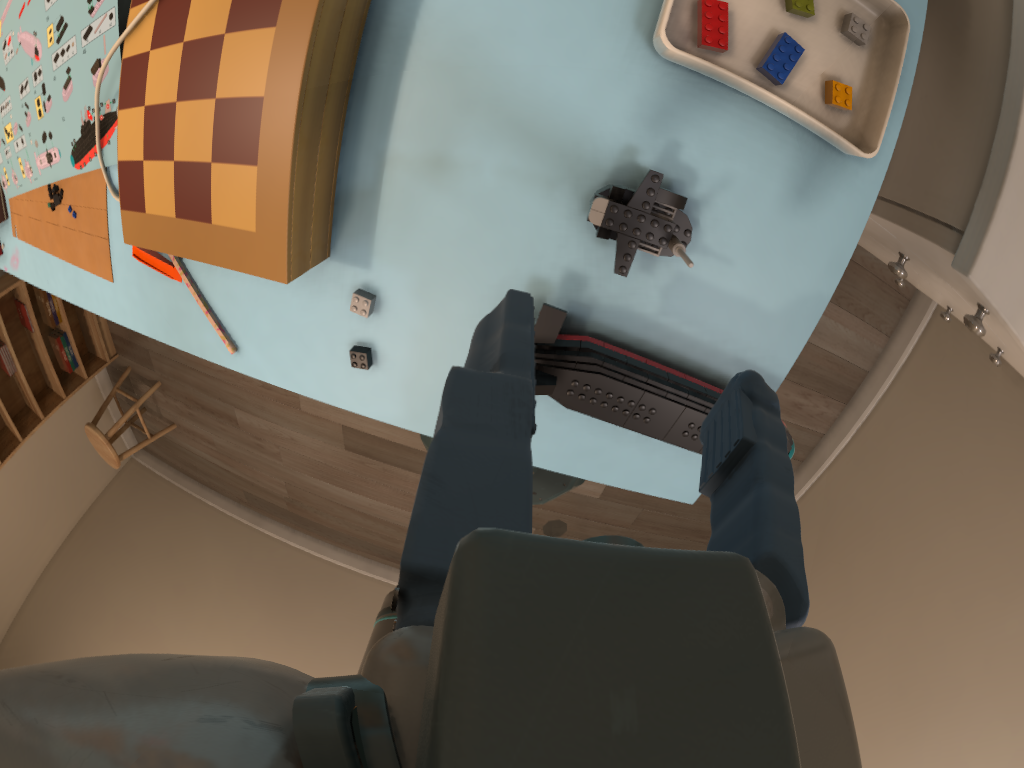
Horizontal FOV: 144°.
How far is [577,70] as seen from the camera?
0.182 meters

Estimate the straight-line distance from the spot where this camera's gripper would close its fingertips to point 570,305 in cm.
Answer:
12.9

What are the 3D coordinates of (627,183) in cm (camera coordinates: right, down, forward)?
(6.9, -12.0, 21.7)

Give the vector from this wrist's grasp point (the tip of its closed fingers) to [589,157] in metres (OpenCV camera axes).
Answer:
(0.041, -0.115, 0.062)

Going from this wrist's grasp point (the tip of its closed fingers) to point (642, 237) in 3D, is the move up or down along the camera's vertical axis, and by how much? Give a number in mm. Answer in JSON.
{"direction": "up", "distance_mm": 62}

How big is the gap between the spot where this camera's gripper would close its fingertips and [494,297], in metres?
0.132

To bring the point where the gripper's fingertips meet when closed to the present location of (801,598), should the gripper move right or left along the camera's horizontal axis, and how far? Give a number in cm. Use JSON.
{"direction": "right", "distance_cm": 5.9}

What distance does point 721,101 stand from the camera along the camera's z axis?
17.6 cm

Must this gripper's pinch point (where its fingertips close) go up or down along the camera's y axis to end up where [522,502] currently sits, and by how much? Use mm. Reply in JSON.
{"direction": "down", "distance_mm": 39}

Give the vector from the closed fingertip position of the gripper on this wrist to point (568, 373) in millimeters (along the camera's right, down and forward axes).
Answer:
(30, 13, 102)

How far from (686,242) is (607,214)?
5.4 cm

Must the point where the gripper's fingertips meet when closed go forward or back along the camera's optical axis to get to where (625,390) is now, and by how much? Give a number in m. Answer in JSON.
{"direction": "forward", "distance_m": 0.102}

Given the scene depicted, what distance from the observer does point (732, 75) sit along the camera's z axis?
14.6 centimetres

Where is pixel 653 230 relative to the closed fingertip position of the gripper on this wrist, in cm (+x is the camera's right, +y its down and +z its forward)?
(7.4, -6.6, 5.5)

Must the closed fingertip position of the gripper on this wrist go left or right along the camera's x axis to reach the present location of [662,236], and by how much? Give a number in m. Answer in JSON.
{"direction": "right", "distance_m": 0.079}

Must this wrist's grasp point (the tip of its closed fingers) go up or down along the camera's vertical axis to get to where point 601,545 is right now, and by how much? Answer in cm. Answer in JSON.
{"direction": "down", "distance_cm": 3.3}

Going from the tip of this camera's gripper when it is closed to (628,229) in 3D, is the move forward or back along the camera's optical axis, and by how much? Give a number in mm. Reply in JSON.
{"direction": "forward", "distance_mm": 57}

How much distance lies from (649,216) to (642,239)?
14 mm

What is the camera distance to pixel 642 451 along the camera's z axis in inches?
13.10

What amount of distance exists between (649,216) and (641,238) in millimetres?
14
